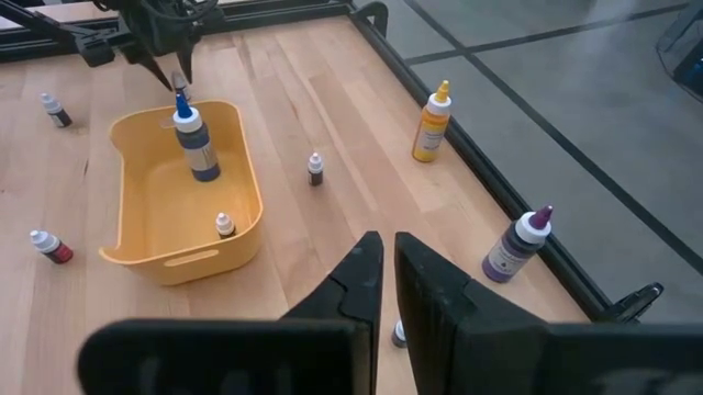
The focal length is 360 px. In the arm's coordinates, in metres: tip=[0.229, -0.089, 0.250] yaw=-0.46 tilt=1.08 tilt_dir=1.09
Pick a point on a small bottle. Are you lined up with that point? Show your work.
Small bottle: at (49, 246)
Where the gripper would land if lowered vertically: below the image
Gap right in the image: about -0.301 m
Gap up in the image: about 0.137 m
Image right, in the arm's axes = (cos(yaw), sin(yaw)) = (cos(-0.46), sin(-0.46)) = (0.896, -0.444)
Image up, in the arm's axes = (-sin(yaw), cos(yaw)) = (0.444, 0.896)
Move = gap right * image right + gap up * image up = -0.301 * (0.896, -0.444) + 0.137 * (0.444, 0.896) = (-0.209, 0.256) m
Goal = tip + move = (0.229, -0.089) + (-0.209, 0.256) = (0.020, 0.167) m
Distance to move = sqrt((-0.209)^2 + 0.256^2) = 0.330 m
Lined up (within 0.02 m)? 0.330 >= 0.02, so no
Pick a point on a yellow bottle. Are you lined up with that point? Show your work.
Yellow bottle: at (435, 111)
Where the gripper would land if lowered vertically: below the image
Gap right in the image: about 0.101 m
Gap up in the image: about 0.309 m
Image right, in the arm's axes = (cos(yaw), sin(yaw)) = (cos(-0.46), sin(-0.46)) = (0.896, -0.444)
Image up, in the arm's axes = (-sin(yaw), cos(yaw)) = (0.444, 0.896)
Move = gap right * image right + gap up * image up = 0.101 * (0.896, -0.444) + 0.309 * (0.444, 0.896) = (0.228, 0.232) m
Goal = tip + move = (0.229, -0.089) + (0.228, 0.232) = (0.457, 0.143) m
Distance to move = sqrt(0.228^2 + 0.232^2) = 0.325 m
Lined up (within 0.02 m)? 0.325 >= 0.02, so no
